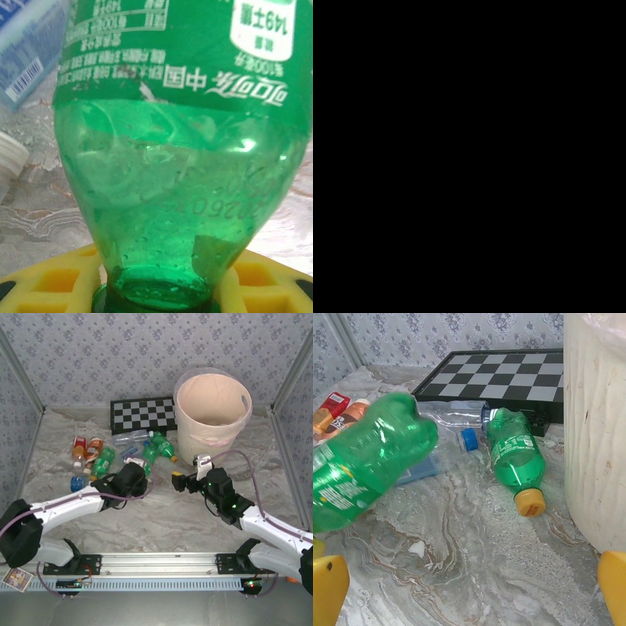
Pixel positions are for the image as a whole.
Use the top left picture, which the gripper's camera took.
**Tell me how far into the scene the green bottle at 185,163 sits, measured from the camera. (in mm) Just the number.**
50

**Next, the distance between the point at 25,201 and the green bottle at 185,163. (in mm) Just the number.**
165

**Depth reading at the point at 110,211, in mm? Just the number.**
56

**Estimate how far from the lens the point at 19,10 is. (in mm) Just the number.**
153

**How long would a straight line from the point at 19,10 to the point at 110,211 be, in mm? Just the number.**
158

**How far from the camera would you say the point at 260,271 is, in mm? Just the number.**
70

